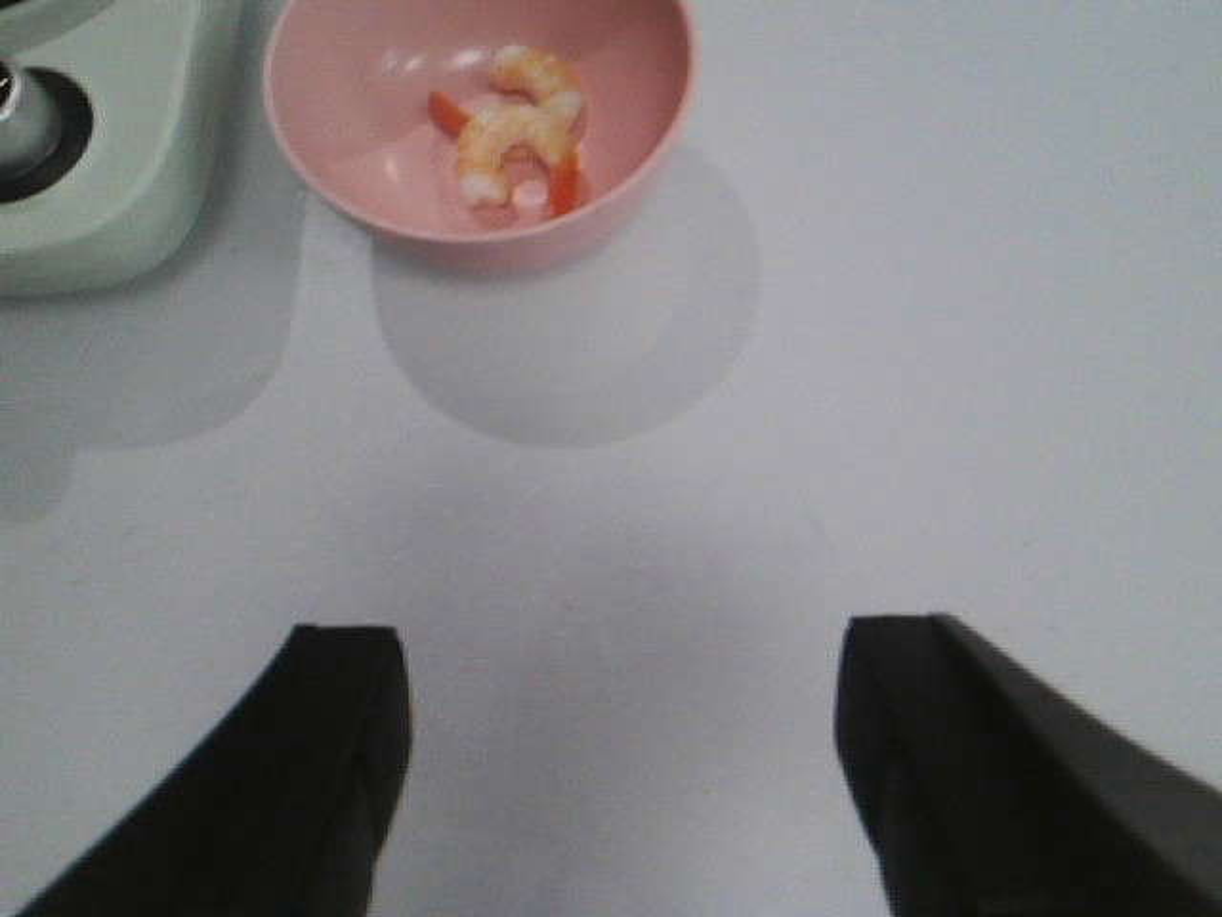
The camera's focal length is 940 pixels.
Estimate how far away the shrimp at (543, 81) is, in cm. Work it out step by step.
Physical size ≈ 3.8 cm
Endpoints: (495, 54), (583, 104)
Size in the image = √((583 − 495)² + (104 − 54)²) = 101 px
Depth = focal length × physical size ÷ size in the image = 940 × 3.8 ÷ 101 = 35.4 cm
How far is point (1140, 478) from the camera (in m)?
0.298
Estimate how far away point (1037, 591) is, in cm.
28.7
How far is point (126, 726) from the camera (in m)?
0.285
